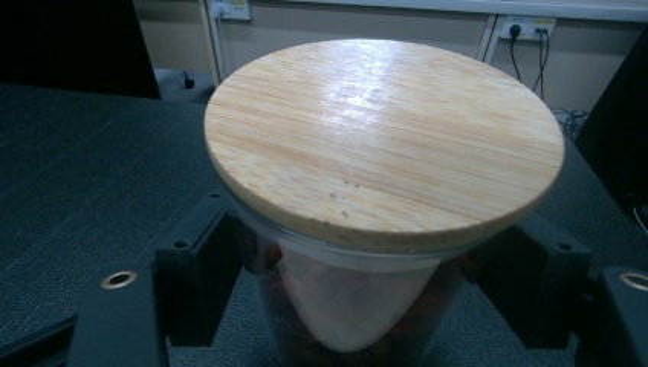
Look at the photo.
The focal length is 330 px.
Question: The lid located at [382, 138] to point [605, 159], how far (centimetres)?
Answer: 128 centimetres

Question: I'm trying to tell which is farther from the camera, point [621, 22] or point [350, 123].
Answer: Point [621, 22]

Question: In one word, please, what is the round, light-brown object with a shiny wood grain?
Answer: Lid

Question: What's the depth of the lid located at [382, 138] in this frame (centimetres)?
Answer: 7 centimetres

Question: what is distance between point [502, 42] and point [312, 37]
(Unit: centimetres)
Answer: 75 centimetres

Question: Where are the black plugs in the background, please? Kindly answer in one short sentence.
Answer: The black plugs are in a socket on the wall.

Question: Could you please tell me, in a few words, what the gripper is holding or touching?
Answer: A clear jar with a wooden lid

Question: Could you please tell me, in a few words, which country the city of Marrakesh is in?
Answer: Morocco

